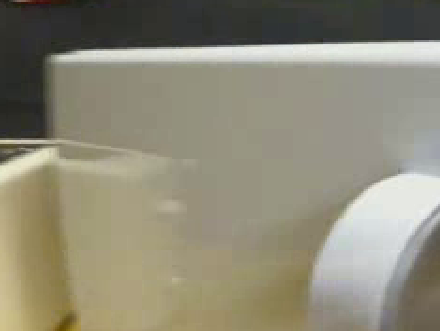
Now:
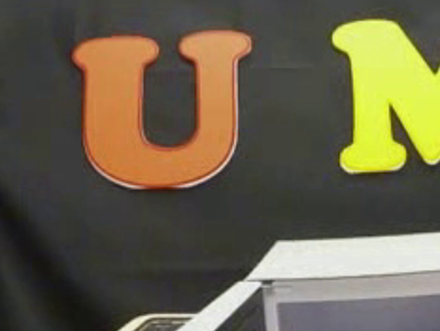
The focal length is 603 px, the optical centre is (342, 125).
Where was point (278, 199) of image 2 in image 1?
[190, 15]
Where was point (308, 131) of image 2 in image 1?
out of view
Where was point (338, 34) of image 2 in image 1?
out of view
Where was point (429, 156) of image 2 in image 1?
out of view
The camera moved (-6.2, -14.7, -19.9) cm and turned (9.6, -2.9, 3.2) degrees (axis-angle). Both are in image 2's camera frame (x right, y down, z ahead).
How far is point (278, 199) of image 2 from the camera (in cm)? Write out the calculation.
Match in image 1: (190, 15)
Lens distortion: too large to triangulate
Depth by eye: about 97.4 cm
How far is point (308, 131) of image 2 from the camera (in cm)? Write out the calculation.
Match in image 1: out of view, so can't triangulate
Depth by eye: about 99.8 cm
